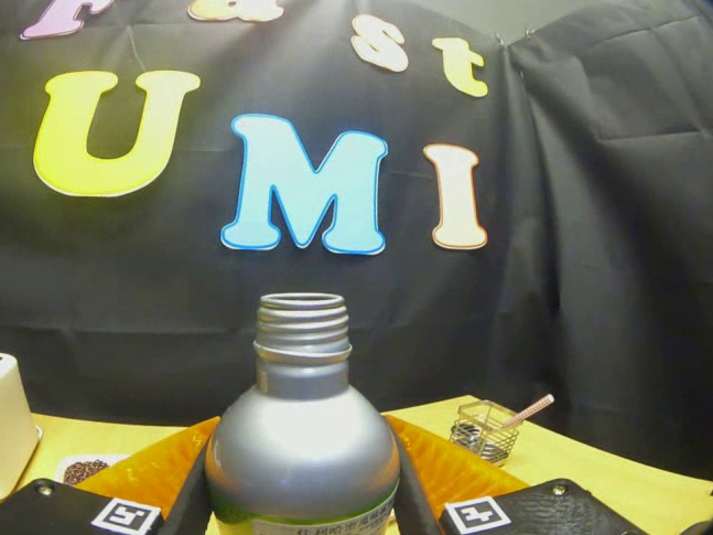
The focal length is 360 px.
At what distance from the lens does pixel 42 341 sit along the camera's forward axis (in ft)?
1.359

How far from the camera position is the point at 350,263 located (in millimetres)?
675

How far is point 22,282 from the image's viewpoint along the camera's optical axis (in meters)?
0.397

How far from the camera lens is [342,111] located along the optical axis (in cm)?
68.1

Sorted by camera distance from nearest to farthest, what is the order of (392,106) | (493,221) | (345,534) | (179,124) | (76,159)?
(345,534) < (76,159) < (179,124) < (392,106) < (493,221)

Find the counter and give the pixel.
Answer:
(615, 487)

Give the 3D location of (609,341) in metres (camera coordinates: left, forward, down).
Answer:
(-0.638, 0.716, 0.196)

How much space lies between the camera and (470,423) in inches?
18.54

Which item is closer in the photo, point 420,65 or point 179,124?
point 179,124

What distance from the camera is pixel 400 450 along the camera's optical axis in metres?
0.111

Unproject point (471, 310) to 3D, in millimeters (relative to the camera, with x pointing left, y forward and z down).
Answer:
(-276, 830, 114)

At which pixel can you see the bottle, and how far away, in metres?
(302, 464), 0.084 metres

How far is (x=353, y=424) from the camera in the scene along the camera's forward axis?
0.098 metres

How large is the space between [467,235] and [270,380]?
31.35 inches

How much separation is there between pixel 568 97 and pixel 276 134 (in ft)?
3.097

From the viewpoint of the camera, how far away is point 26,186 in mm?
393

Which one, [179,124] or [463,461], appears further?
[179,124]

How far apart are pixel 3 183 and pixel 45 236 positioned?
0.485ft

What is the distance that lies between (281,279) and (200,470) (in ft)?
1.738
